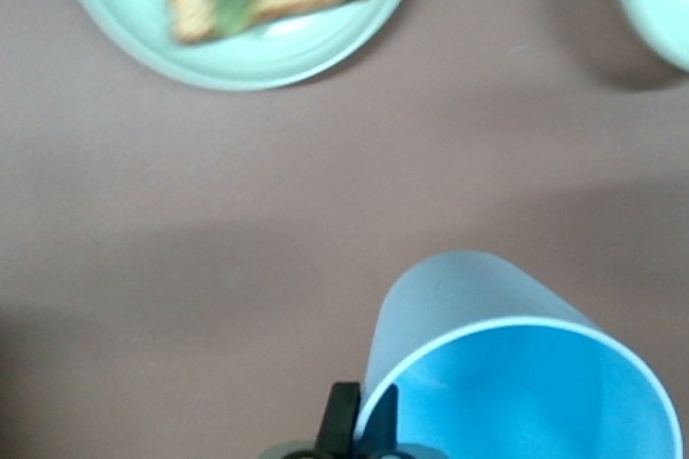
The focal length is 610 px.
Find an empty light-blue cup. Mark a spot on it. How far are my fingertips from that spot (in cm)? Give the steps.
Where the fingertips would meet: at (363, 440), depth ≈ 16.4 cm
Empty light-blue cup: at (520, 415), depth ≈ 19.8 cm
Ahead = object depth − fingertip depth = 19.8 − 16.4 = 3.4 cm
Right of the fingertips ≈ 4.9 cm
Down from the fingertips ≈ 0.5 cm
Total distance = √(ahead² + right² + down²) = √(3.4² + 4.9² + 0.5²) = 6.0 cm
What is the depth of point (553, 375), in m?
0.196
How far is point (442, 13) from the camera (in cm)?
35.4
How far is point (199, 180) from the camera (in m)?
0.373
